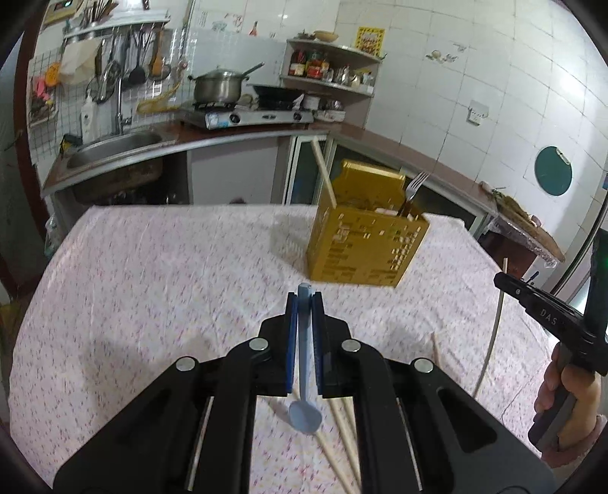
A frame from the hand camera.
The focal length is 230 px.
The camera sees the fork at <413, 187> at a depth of 342 mm.
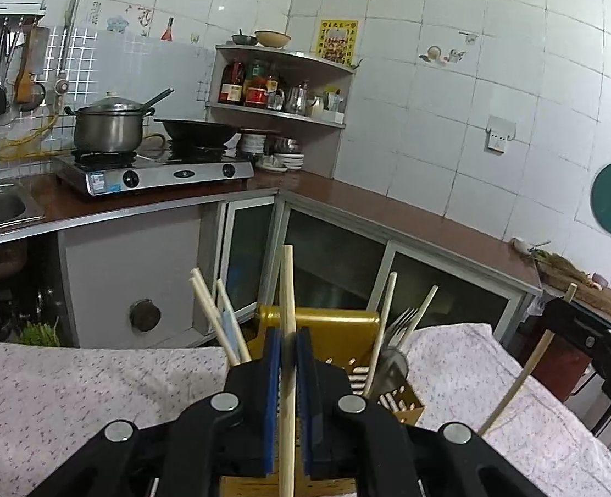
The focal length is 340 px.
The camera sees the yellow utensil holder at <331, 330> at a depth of 277 mm.
